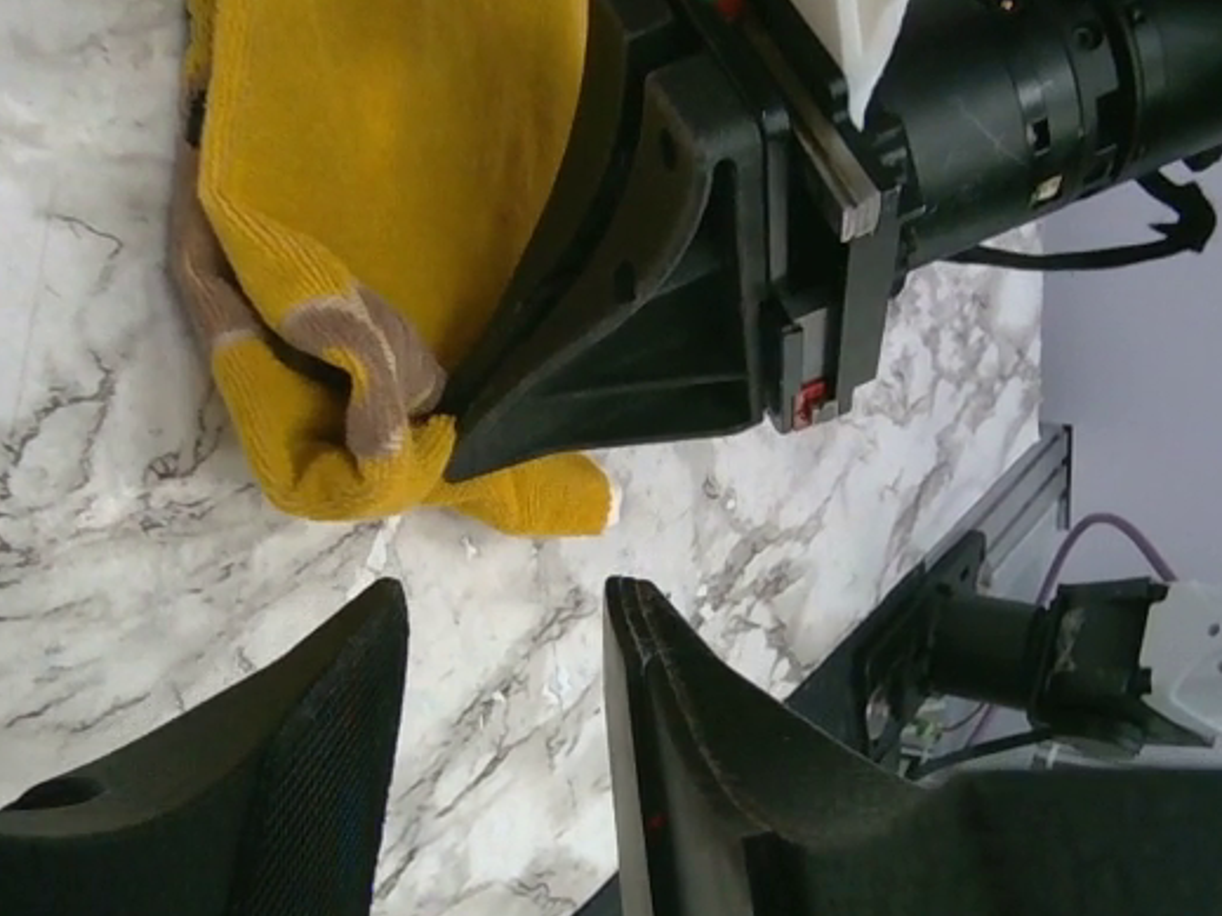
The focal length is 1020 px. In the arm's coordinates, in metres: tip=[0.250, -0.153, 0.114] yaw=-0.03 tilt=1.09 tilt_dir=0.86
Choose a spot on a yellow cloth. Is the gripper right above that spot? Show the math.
Yellow cloth: pixel (387, 5)
Going straight down, the gripper lands at: (130, 522)
Error right in the picture ≈ 0.063 m
Error up in the picture ≈ 0.117 m
Picture right, in the arm's axes = (cos(yaw), sin(yaw)) = (cos(-0.03), sin(-0.03)) = (1.000, -0.030)
Picture up, in the arm's axes = (-sin(yaw), cos(yaw)) = (0.030, 1.000)
Move = error right × picture right + error up × picture up = 0.063 × (1.000, -0.030) + 0.117 × (0.030, 1.000) = (0.067, 0.115) m
Target = tip + move = (0.250, -0.153) + (0.067, 0.115) = (0.317, -0.038) m
Distance to move = √(0.067² + 0.115²) = 0.133 m
Lined up (within 0.02 m)? 0.133 ≥ 0.02, so no
